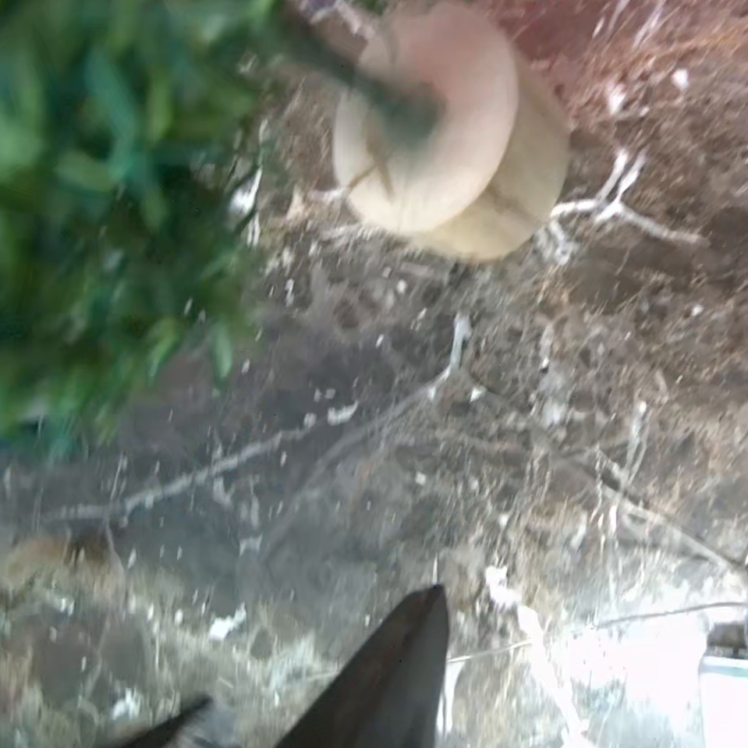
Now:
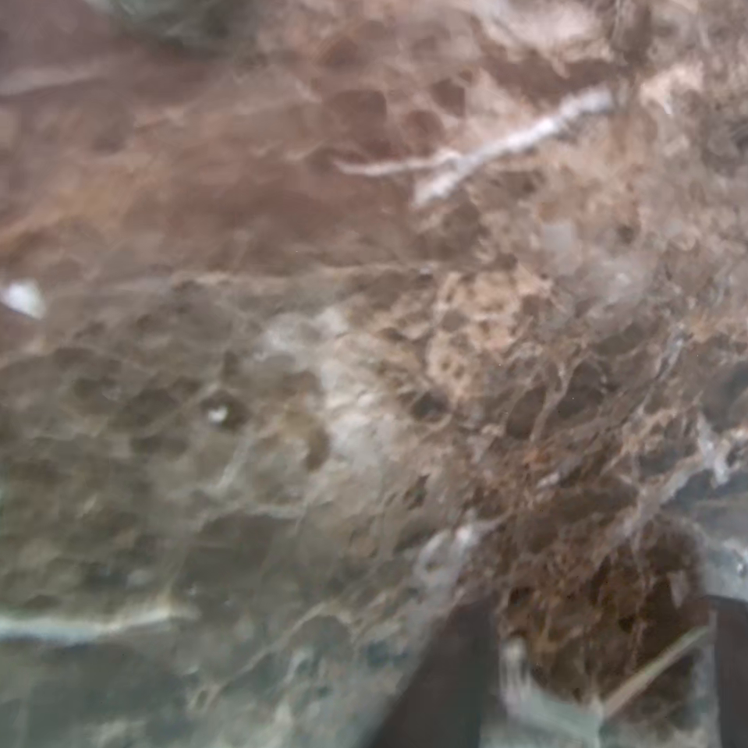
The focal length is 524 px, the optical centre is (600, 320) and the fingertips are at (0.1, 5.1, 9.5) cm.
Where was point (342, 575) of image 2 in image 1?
out of view
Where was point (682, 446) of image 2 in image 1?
out of view
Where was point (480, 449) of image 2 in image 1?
out of view
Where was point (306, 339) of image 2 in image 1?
out of view
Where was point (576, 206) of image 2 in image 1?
out of view
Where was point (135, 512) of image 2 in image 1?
[697, 190]
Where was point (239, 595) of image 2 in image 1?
[730, 244]
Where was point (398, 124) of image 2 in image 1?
out of view
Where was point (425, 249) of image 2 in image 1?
out of view
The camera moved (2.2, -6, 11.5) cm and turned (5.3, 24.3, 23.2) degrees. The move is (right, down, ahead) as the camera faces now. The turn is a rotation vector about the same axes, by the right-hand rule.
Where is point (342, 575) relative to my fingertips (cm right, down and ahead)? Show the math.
Same point in image 1: out of view, so can't triangulate
Estimated depth ≈ 10.5 cm
Right of the camera ≈ -5.2 cm
Down from the camera ≈ 4.8 cm
From the fingertips = (right, down, depth) − fingertips = (-5.2, 4.8, 10.5) − (0.1, 5.1, 9.5) = (-5.3, -0.3, 1.0) cm
Between the fingers? no
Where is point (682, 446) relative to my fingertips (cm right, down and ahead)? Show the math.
Same point in image 1: out of view, so can't triangulate
Estimated depth ≈ 10.8 cm
Right of the camera ≈ 1.7 cm
Down from the camera ≈ 2.4 cm
From the fingertips = (right, down, depth) − fingertips = (1.7, 2.4, 10.8) − (0.1, 5.1, 9.5) = (1.6, -2.7, 1.3) cm
Between the fingers? no
